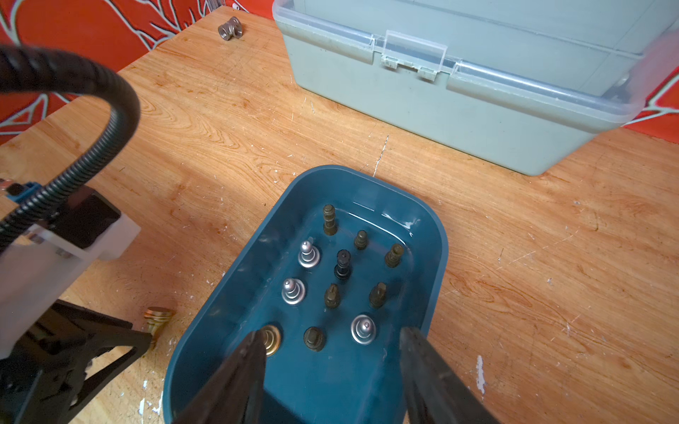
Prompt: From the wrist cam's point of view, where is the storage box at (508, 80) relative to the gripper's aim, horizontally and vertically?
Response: Right by 17.8 cm, up by 8.7 cm.

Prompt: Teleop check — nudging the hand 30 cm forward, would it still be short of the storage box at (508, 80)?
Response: No.

